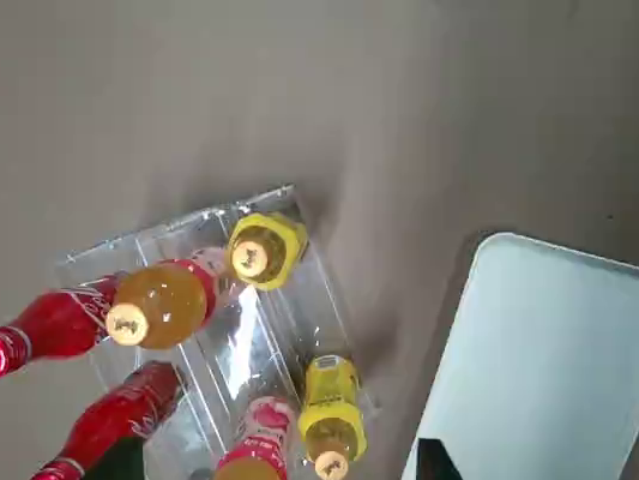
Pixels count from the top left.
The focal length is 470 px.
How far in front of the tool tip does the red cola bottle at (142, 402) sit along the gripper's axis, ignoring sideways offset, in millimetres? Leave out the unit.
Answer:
232
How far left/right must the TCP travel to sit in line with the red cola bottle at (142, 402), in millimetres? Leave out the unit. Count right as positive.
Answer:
-138
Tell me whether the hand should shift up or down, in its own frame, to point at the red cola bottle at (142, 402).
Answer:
down
